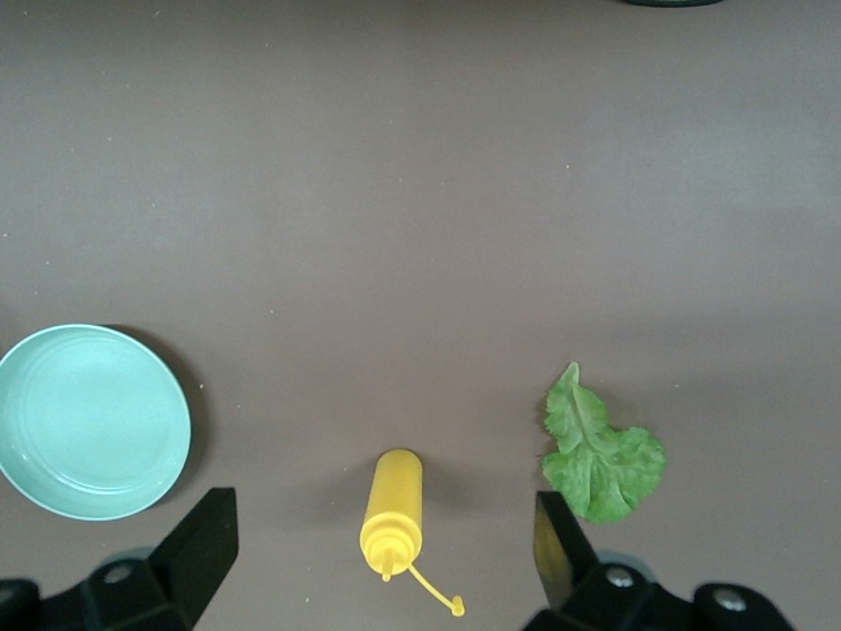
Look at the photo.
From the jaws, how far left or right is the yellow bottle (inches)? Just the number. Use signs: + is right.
-0.5
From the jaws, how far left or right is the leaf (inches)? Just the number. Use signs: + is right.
+7.7
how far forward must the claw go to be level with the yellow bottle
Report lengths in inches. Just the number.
7.7
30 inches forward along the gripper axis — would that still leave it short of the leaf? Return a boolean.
false
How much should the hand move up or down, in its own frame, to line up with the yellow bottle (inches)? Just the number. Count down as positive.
+5.0
